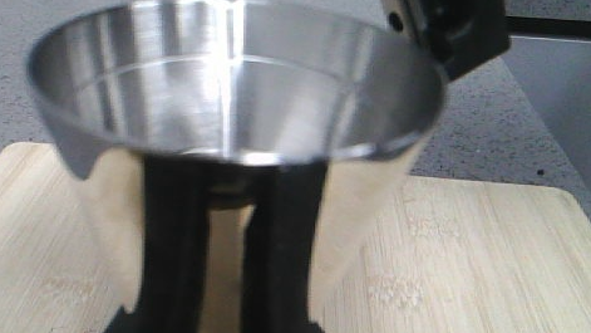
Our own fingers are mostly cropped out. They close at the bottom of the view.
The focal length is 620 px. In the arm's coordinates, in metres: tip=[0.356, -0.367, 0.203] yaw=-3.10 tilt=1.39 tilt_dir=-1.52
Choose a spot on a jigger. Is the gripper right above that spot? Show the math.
Jigger: pixel (226, 131)
Spot straight below the gripper: (211, 327)
Gap right in the image ~ 0.004 m
Gap up in the image ~ 0.001 m
Image right, in the arm's axes = (cos(yaw), sin(yaw)) = (cos(-3.10), sin(-3.10)) = (-0.999, -0.042)
Image up, in the arm's axes = (-sin(yaw), cos(yaw)) = (0.042, -0.999)
Move = gap right * image right + gap up * image up = 0.004 * (-0.999, -0.042) + 0.001 * (0.042, -0.999) = (-0.004, -0.001) m
Goal = tip + move = (0.356, -0.367) + (-0.004, -0.001) = (0.352, -0.368) m
Distance to move = sqrt((-0.004)**2 + (-0.001)**2) = 0.004 m
Lined up (within 0.02 m)? 0.004 < 0.02, so yes
